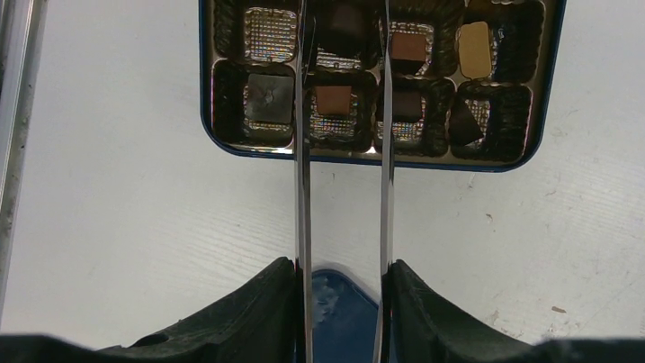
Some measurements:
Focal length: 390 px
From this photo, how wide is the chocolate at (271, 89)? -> About 1 in
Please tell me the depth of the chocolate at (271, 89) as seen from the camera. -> About 9 in
